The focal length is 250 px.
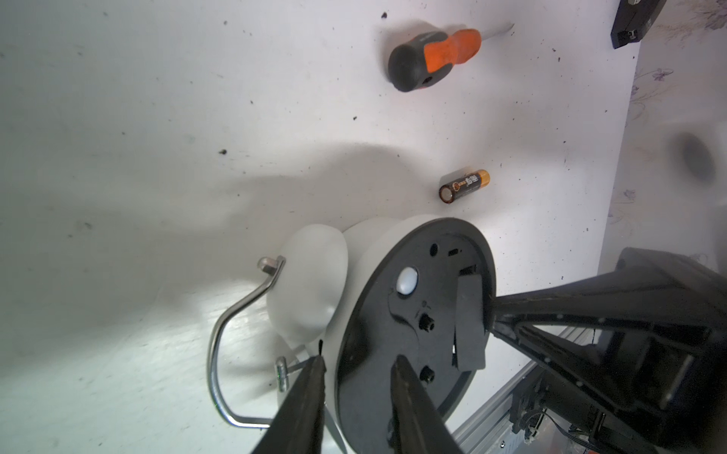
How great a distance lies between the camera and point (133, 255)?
9.8 centimetres

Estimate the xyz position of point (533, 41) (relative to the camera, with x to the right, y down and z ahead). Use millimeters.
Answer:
(168, -164, 243)

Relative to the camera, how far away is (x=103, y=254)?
0.09m

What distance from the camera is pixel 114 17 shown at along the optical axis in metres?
0.09

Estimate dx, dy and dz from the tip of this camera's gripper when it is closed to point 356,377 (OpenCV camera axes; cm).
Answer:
(-0.1, 0.8, 0.8)

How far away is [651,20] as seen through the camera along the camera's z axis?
34.3 cm

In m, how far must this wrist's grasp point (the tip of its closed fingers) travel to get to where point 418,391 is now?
0.03

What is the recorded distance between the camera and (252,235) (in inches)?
4.82

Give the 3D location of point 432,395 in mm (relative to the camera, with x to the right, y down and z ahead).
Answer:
(40, 88, 139)

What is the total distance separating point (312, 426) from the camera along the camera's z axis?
0.245 ft

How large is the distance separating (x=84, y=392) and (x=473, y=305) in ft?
0.58

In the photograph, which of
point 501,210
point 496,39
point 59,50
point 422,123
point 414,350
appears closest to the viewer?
point 59,50

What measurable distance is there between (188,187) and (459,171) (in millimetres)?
187

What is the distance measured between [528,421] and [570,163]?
36.2 cm

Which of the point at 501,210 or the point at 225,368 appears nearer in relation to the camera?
the point at 225,368

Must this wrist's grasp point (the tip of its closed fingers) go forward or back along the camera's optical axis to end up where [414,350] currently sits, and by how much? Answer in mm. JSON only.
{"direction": "forward", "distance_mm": 29}

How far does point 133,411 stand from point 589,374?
210mm

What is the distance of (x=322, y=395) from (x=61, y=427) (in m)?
0.10

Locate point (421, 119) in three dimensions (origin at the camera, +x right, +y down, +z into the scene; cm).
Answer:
(4.3, -6.7, 17.4)

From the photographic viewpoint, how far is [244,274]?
0.12 m

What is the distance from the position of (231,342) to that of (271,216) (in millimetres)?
61

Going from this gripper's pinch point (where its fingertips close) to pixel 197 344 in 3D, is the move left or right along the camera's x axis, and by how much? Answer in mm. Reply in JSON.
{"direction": "left", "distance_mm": 74}

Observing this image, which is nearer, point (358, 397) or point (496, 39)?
point (358, 397)

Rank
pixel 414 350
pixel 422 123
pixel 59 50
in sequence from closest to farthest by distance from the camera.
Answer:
pixel 59 50, pixel 414 350, pixel 422 123

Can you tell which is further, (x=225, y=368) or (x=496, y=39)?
(x=496, y=39)

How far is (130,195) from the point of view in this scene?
0.10 meters

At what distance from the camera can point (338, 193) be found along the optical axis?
14.5cm
